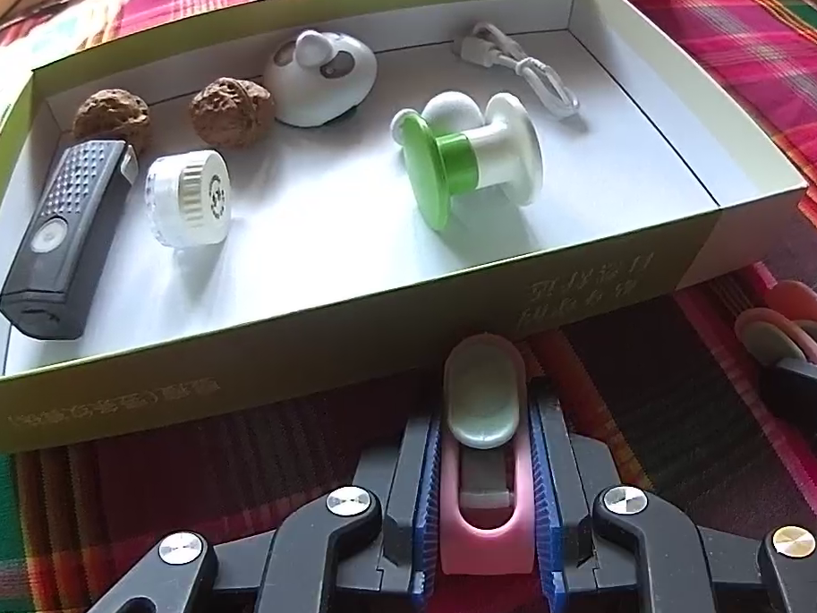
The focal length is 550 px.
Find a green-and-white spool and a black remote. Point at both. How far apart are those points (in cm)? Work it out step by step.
Green-and-white spool: pixel (475, 157), depth ≈ 14.9 cm
Black remote: pixel (63, 228), depth ≈ 12.3 cm
Offset in the image plane ≈ 11.8 cm
Depth offset = 14.9 - 12.3 = 2.6 cm
Total distance = sqrt(offset in the image plane^2 + depth offset^2) = sqrt(11.8^2 + 2.6^2) = 12.1 cm
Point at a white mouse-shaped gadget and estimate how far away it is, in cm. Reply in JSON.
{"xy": [323, 76], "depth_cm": 18.0}
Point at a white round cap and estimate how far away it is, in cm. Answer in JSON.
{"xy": [189, 201], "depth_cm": 13.3}
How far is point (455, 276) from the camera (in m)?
0.11
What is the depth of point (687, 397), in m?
0.14
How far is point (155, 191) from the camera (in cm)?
13.1
